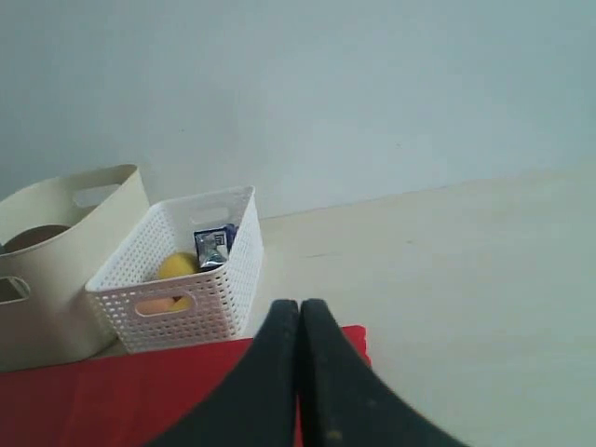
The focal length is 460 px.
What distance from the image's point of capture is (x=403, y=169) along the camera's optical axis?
67.5 centimetres

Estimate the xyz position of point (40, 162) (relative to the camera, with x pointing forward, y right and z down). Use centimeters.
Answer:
(70.2, -38.7, -6.6)

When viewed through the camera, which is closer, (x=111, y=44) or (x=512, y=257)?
(x=512, y=257)

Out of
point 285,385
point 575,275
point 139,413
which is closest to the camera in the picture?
point 285,385

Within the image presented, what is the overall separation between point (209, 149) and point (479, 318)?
1.407ft

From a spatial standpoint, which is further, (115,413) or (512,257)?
(512,257)

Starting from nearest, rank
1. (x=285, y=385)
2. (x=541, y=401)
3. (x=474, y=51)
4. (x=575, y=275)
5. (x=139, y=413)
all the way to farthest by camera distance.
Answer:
(x=285, y=385)
(x=541, y=401)
(x=139, y=413)
(x=575, y=275)
(x=474, y=51)

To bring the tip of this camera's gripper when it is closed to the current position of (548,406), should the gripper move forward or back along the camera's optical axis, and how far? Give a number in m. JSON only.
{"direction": "forward", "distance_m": 0.207}

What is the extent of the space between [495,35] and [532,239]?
26.0cm

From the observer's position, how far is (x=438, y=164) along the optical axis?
66.9cm

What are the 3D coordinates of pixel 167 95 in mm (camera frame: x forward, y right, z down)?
(639, -179, -153)

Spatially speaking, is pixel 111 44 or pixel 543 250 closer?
pixel 543 250

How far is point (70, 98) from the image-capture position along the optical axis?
0.650 meters

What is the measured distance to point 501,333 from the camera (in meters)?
0.399

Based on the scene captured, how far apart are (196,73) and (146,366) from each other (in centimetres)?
38.0

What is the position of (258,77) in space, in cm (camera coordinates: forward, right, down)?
(62.0, -5.1, -17.3)

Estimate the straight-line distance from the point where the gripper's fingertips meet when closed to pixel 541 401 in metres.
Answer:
0.295

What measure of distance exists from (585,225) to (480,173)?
176 millimetres

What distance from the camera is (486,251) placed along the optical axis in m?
0.515

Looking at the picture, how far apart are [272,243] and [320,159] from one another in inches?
5.62

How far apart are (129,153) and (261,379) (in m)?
0.660

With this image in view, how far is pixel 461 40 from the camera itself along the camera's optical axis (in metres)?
0.587

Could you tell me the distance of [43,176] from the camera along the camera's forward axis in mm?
713

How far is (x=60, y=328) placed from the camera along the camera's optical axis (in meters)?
0.464

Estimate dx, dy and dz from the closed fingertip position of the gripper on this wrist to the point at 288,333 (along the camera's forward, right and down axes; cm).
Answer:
(-2.4, -0.3, -0.7)

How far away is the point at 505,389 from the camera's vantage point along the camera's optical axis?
34.8cm

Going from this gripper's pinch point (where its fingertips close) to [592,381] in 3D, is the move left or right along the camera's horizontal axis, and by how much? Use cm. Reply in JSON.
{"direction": "right", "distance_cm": 21.5}
